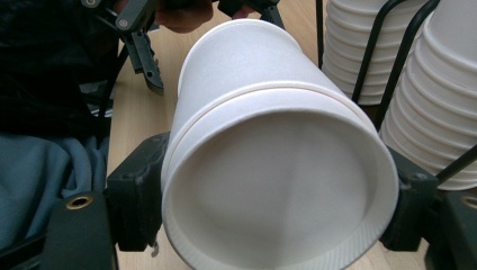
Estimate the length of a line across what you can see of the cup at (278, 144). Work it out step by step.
Physical size: about 5.5 cm
Edges: (168, 144), (384, 144)
Size in pixels = 384 - 168 = 216 px
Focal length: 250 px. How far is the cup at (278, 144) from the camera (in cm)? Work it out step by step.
Depth = focal length * physical size / size in pixels = 250 * 5.5 / 216 = 6.4 cm
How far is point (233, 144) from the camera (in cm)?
6.3
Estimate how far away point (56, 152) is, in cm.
26.3
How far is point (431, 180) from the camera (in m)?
0.067
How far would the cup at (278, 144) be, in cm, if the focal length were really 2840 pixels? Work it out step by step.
Depth = focal length * physical size / size in pixels = 2840 * 5.5 / 216 = 72.3 cm
